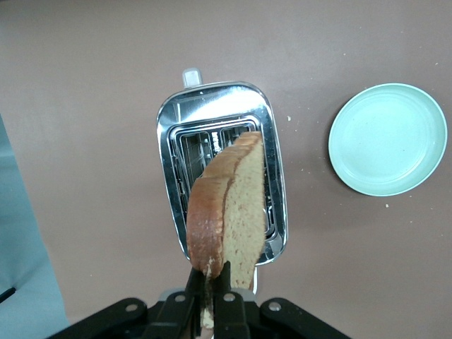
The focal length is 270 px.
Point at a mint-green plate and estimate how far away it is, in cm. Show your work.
Pixel: (388, 134)
Edge pixels: (363, 91), (411, 187)
Span in pixels = √((411 − 363)² + (187 − 91)²) = 107 px
Physical span ≈ 19.8 cm
Depth = focal length × physical span ÷ span in pixels = 270 × 19.8 ÷ 107 = 50.0 cm
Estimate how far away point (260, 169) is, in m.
0.193
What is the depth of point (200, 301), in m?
0.129
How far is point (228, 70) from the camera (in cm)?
49.8
